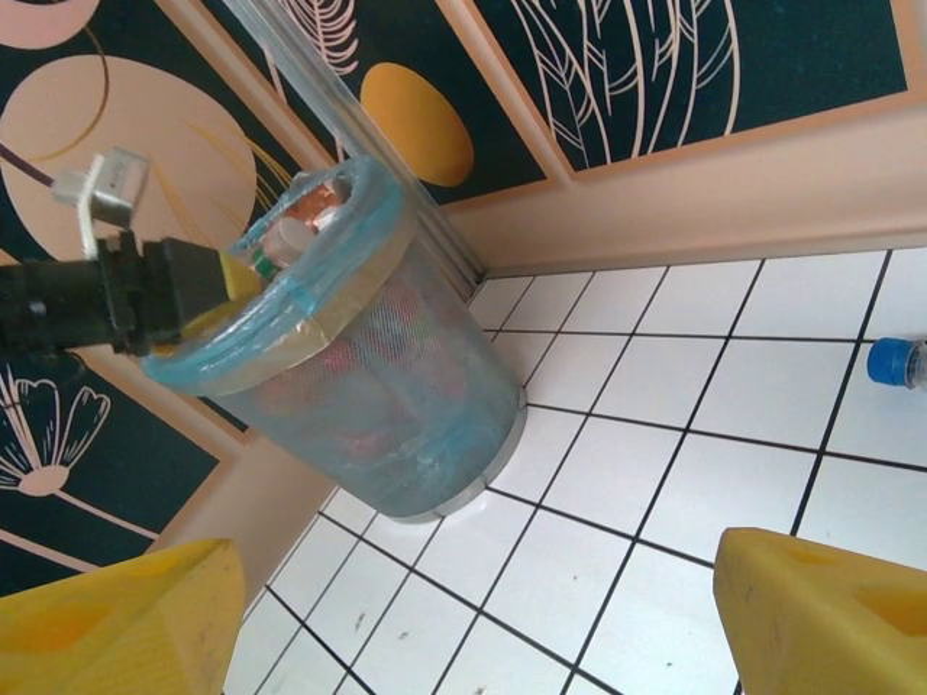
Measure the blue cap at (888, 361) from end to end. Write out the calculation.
Real size ≈ 2.8 cm
Endpoints: (885, 382), (893, 340)
Size in the image = √((893 − 885)² + (382 − 340)²) = 43 px
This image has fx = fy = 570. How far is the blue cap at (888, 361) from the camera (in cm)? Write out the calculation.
Depth = focal length × real size ÷ size in the image = 570 × 2.8 ÷ 43 = 37.1 cm
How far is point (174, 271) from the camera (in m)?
0.37
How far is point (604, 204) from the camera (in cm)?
65.7
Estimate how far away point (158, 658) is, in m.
0.07
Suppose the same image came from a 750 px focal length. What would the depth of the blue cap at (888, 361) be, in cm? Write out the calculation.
Depth = focal length × real size ÷ size in the image = 750 × 2.8 ÷ 43 = 48.8 cm
